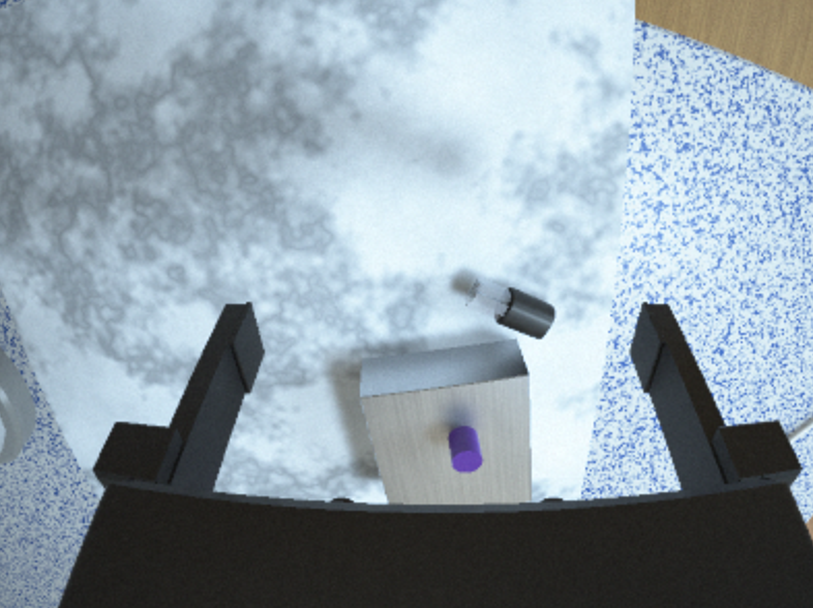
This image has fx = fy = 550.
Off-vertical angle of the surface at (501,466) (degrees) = 90
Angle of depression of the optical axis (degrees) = 61
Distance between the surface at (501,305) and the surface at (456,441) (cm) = 6
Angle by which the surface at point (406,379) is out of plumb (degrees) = 0
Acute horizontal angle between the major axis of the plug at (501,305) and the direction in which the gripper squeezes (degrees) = 27
